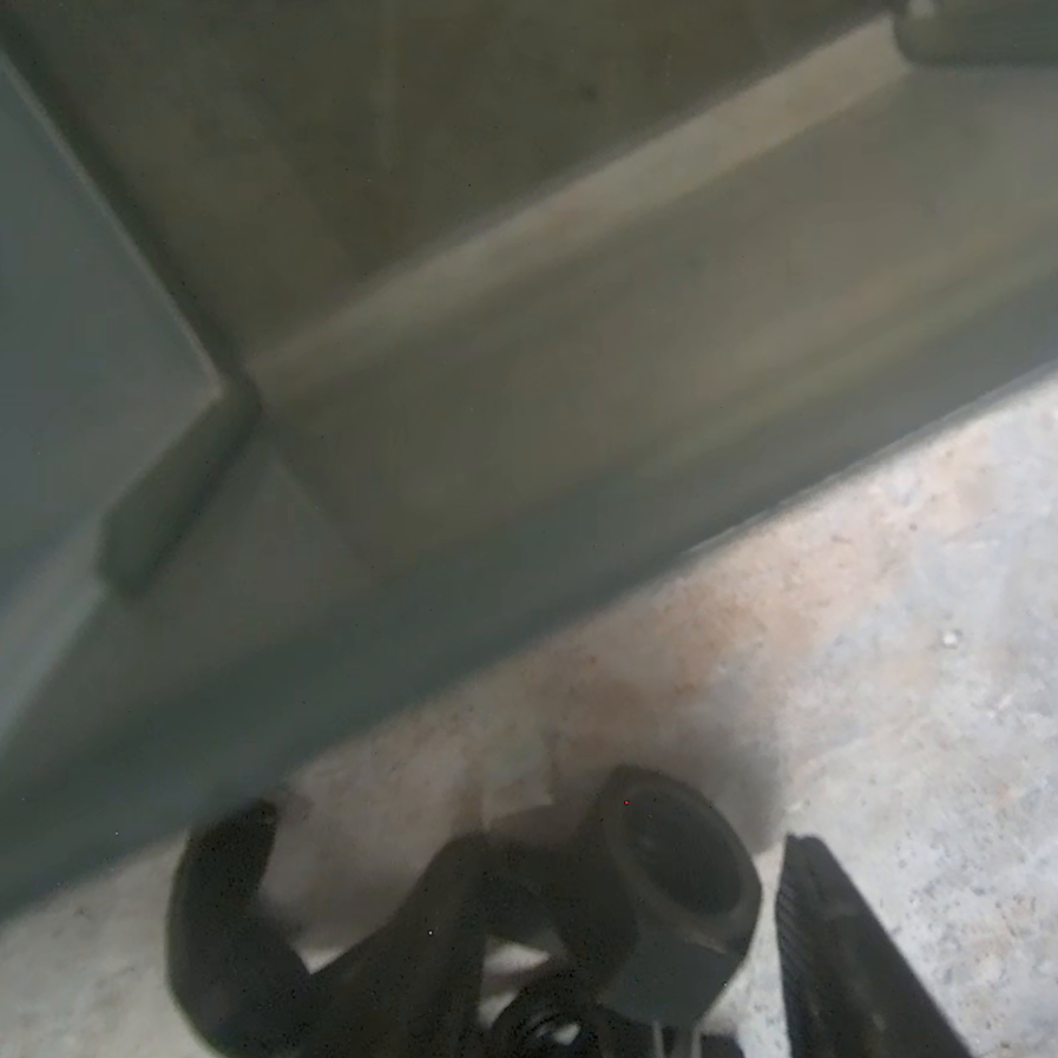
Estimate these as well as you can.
The black nut seen at [661, 893] has a width of 2 centimeters.
The camera sees the black nut seen at [661, 893] at a depth of 8 centimeters.
